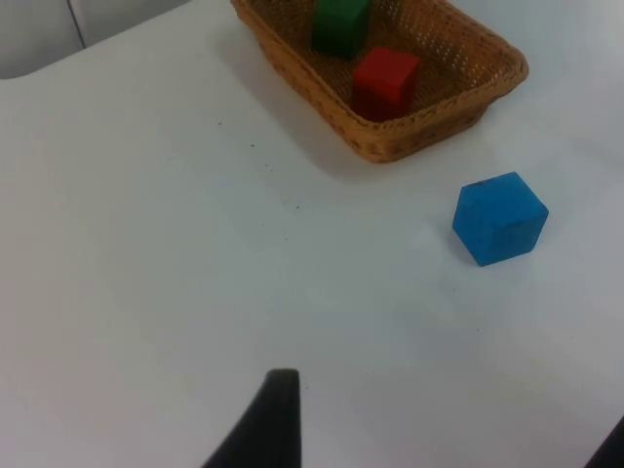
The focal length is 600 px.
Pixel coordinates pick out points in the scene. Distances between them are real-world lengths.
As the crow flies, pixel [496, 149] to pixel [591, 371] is 9.4 in.
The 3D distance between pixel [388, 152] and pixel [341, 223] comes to 3.3 in.
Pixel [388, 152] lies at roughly 21.7 in from the camera.
